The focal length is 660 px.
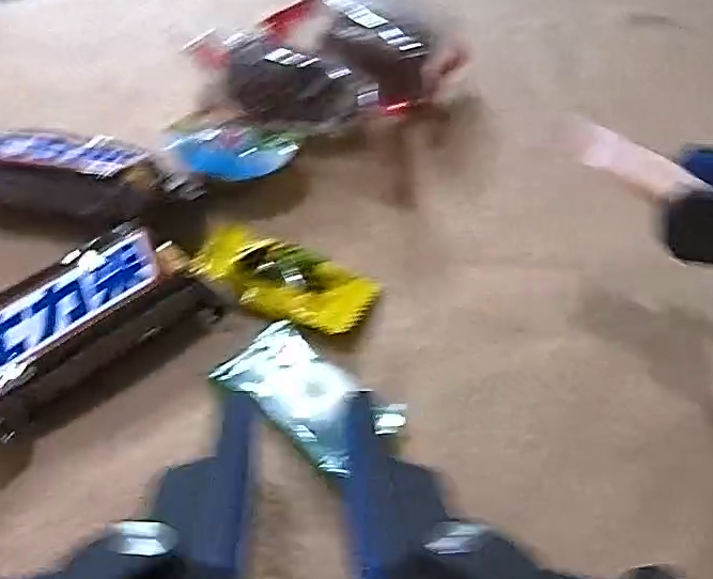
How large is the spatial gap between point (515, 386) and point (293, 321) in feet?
0.20

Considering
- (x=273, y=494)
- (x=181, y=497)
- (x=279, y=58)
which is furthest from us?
(x=279, y=58)

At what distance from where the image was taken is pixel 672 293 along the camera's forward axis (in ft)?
0.67

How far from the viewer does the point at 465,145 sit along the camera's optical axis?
238 mm

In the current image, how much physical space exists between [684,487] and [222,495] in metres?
0.13

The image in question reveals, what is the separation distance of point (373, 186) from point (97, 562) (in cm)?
16.2

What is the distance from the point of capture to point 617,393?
0.17 metres

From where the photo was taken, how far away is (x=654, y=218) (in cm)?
22.8

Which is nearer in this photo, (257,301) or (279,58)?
(257,301)

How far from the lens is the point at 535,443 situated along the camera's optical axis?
0.16 m

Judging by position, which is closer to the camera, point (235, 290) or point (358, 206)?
point (235, 290)

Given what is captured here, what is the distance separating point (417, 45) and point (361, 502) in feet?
0.60

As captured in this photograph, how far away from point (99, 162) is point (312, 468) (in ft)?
0.33

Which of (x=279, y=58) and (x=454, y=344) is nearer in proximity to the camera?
(x=454, y=344)

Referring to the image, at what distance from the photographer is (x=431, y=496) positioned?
0.307ft

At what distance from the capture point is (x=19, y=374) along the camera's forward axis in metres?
0.13

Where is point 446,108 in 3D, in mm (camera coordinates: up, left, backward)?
(71, -36, -252)

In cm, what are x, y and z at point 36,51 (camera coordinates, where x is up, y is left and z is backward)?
(9.9, 13.4, -24.0)

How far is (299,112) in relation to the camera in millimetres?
200

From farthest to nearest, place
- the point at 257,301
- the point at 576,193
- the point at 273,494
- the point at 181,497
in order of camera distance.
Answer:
the point at 576,193
the point at 257,301
the point at 273,494
the point at 181,497

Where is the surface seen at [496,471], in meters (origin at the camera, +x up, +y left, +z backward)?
(-0.044, -0.034, -0.154)

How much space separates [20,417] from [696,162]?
0.585 ft

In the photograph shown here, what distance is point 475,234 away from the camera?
0.21 meters
